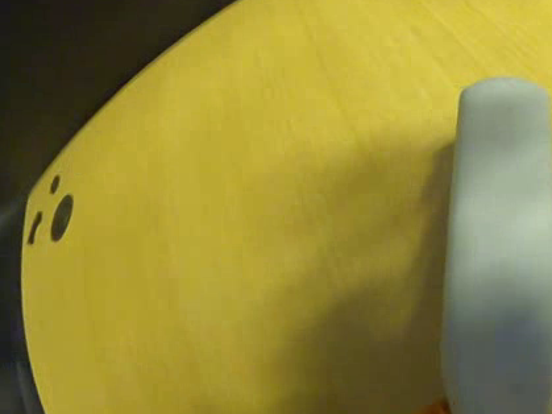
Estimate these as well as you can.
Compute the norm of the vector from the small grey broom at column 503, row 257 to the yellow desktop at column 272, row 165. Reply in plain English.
About 18.9 centimetres apart.
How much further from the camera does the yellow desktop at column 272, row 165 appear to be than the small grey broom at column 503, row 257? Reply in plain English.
The gap is 17.3 centimetres.
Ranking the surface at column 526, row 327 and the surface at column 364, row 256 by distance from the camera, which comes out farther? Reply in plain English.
The surface at column 364, row 256 is farther.
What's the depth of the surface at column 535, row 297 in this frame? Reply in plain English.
9.0 centimetres from the camera.
